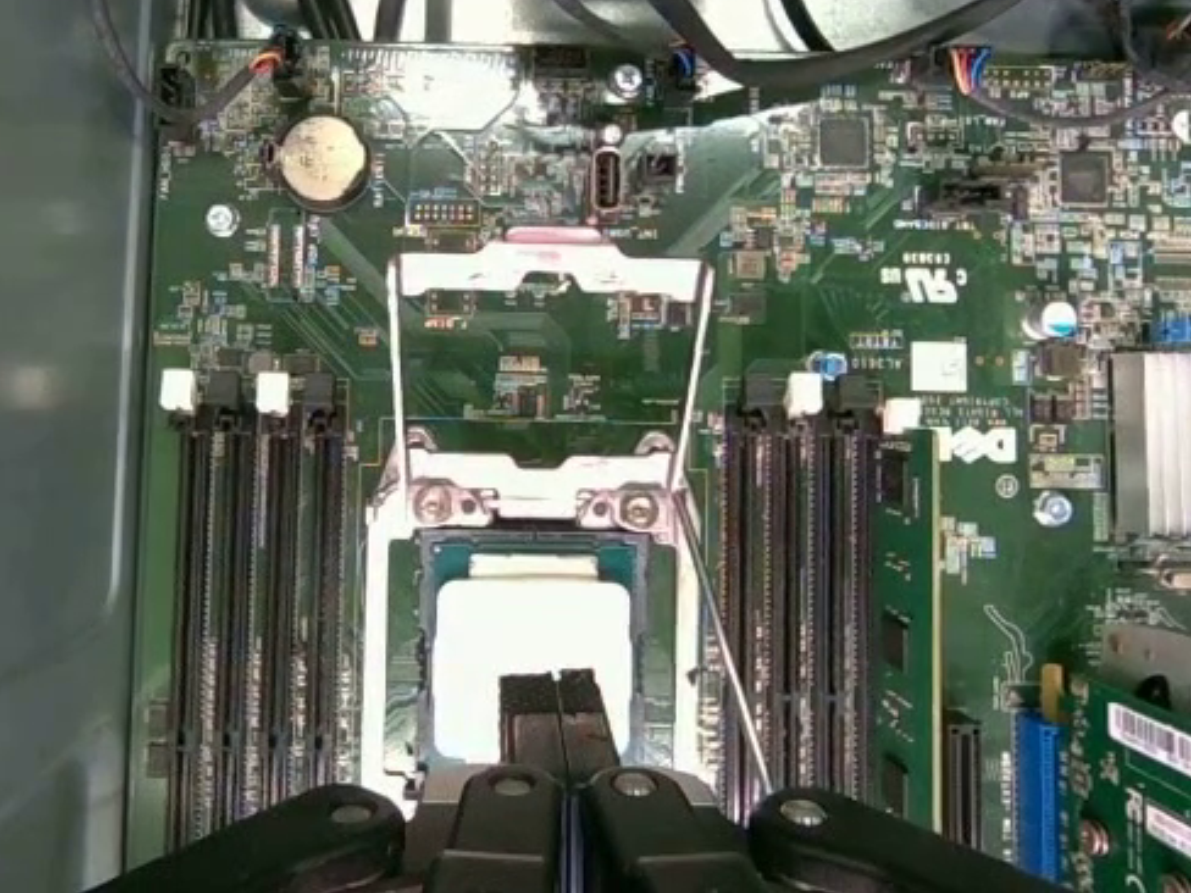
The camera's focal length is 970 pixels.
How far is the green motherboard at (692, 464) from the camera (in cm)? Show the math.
True size ≈ 22.5 cm
Opposite edges: (145, 448), (1113, 477)
Size in pixels = √((1113 − 145)² + (477 − 448)²) = 968 px
Depth = focal length × true size ÷ size in pixels = 970 × 22.5 ÷ 968 = 22.5 cm
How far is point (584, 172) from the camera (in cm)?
22.9
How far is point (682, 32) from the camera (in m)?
0.197
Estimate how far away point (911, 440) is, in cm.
20.1
